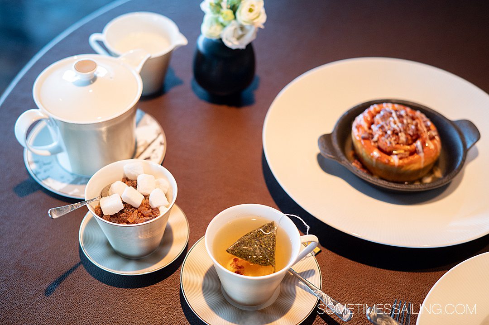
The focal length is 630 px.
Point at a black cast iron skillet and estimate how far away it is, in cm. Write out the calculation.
Location: (447, 133)
Opposite edges: (318, 141), (473, 145)
Span in pixels = sqrt((473 - 318)^2 + (145 - 141)^2) = 155 px
Physical span ≈ 17.9 cm
Depth = focal length * physical span / span in pixels = 630 * 17.9 / 155 = 72.8 cm
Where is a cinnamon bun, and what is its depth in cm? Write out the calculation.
Location: (395, 141)
Opposite edges: (353, 123), (435, 159)
Span in pixels = sqrt((435 - 353)^2 + (159 - 123)^2) = 90 px
Physical span ≈ 10.2 cm
Depth = focal length * physical span / span in pixels = 630 * 10.2 / 90 = 71.4 cm
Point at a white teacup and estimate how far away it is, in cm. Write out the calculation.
Location: (255, 285)
Opposite edges: (244, 309), (267, 207)
Span in pixels = sqrt((267 - 244)^2 + (309 - 207)^2) = 105 px
Physical span ≈ 9.6 cm
Depth = focal length * physical span / span in pixels = 630 * 9.6 / 105 = 57.6 cm
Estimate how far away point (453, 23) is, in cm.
96.6
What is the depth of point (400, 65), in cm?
84.3
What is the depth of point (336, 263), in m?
0.646
